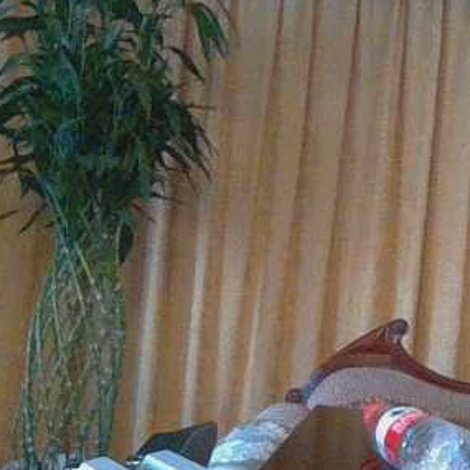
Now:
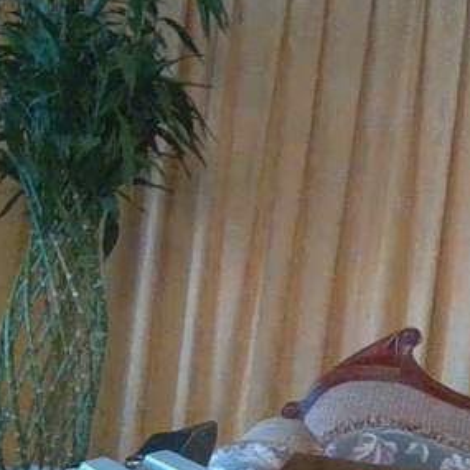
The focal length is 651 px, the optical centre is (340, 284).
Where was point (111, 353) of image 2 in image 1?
[128, 350]
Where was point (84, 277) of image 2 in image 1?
[104, 282]
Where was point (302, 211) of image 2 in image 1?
[297, 218]
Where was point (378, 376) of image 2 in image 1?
[371, 363]
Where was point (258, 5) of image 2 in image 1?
[251, 30]
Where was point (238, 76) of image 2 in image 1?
[234, 95]
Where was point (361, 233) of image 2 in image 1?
[351, 236]
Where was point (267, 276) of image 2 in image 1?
[266, 277]
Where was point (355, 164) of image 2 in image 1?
[344, 173]
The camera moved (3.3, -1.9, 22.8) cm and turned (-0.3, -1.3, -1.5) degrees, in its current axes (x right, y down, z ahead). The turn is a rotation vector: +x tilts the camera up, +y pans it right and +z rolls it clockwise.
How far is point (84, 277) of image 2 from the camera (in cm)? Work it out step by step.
In image 1: (104, 282)
Lens distortion: small
With the camera's turn undone = (104, 282) rotated by (0.3, 1.3, 1.5) degrees = (121, 273)
Shift in x = 121 − 84 = 37 px
Pixels from centre = 121 − 340 = -219 px
Depth = (focal length × move right − pixels from centre × move ahead) / shift = (651 × 3.3 − (-219) × 22.8) / 37 = (2148.3 − (-4993.2)) / 37 = 7141.5 / 37 = 193.0 cm
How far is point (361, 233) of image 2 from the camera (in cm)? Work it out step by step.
In image 1: (351, 236)
Lens distortion: small
With the camera's turn undone = (351, 236) rotated by (0.3, 1.3, 1.5) degrees = (367, 233)
Shift in x = 367 − 361 = 6 px, too small to triangulate
Estimated depth ≈ 240.8 cm
